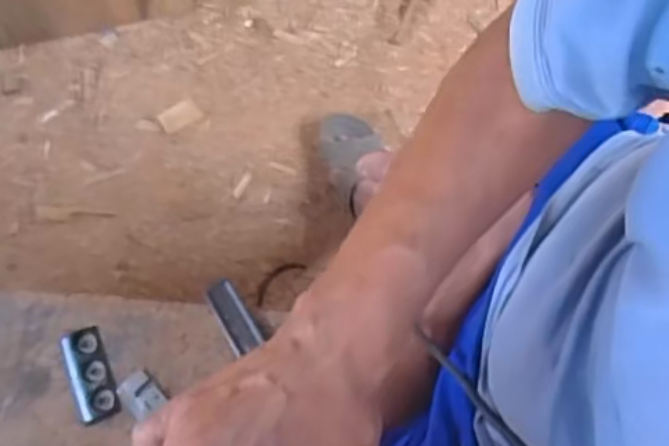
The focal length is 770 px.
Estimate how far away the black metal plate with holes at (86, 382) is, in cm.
65.4
